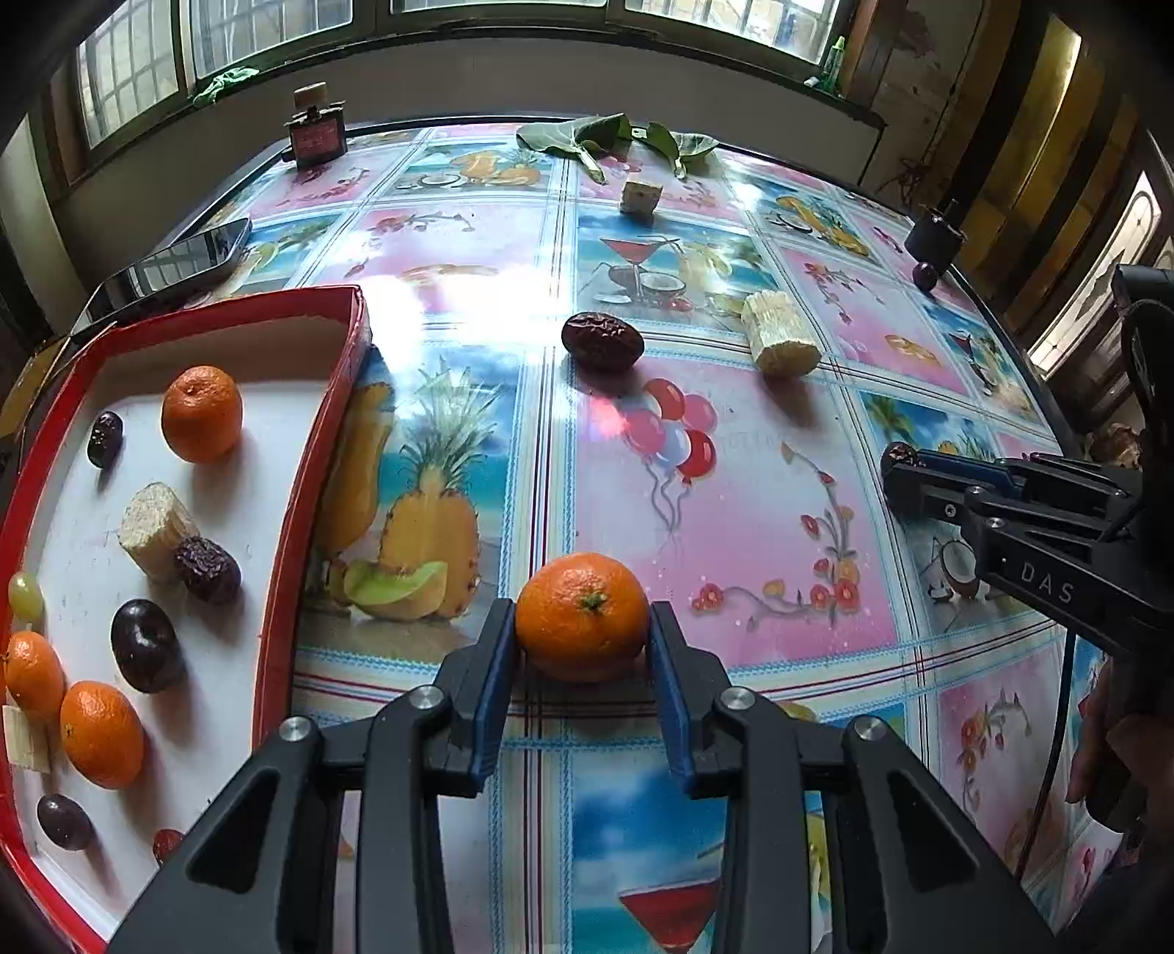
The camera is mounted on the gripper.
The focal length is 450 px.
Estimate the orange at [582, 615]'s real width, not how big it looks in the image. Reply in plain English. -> About 32 mm, judging by the image.
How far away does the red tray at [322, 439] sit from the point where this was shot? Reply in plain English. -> 122 mm or so.
